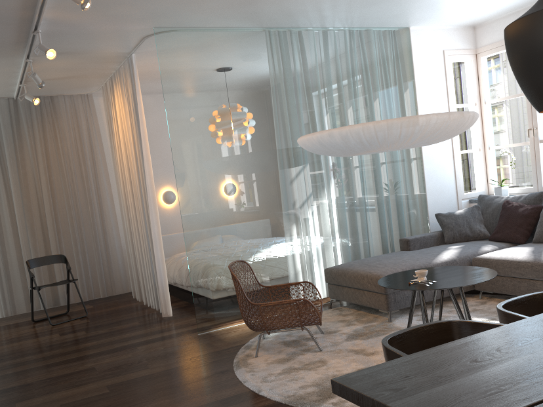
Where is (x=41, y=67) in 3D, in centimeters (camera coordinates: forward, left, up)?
(611, 238, 140)

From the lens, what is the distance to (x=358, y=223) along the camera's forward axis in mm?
6135

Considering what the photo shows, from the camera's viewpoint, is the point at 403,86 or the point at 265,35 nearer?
the point at 265,35

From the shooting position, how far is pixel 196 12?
16.2 ft

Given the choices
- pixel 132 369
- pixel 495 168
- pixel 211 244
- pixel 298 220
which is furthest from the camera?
pixel 495 168

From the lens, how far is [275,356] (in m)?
4.31

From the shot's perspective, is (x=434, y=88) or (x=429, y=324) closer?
(x=429, y=324)

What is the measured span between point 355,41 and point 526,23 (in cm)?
490

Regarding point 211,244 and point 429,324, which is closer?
point 429,324

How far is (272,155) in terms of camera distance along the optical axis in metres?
5.70

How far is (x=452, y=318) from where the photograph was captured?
475cm

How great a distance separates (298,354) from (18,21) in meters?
3.34

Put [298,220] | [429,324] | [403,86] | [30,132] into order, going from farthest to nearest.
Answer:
[30,132], [403,86], [298,220], [429,324]

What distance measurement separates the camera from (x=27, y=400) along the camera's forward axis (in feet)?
13.3

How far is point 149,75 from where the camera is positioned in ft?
23.5

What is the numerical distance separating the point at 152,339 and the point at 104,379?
3.46 feet

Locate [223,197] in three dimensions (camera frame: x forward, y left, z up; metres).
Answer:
(5.46, 0.45, 0.05)

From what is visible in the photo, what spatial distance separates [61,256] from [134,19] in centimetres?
343

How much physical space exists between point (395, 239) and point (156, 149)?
155 inches

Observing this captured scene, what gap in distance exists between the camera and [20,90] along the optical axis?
6.97 m

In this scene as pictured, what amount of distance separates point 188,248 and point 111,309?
240 cm

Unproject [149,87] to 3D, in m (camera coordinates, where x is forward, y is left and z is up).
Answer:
(7.99, 1.65, 1.57)

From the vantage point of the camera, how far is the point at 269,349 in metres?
4.51
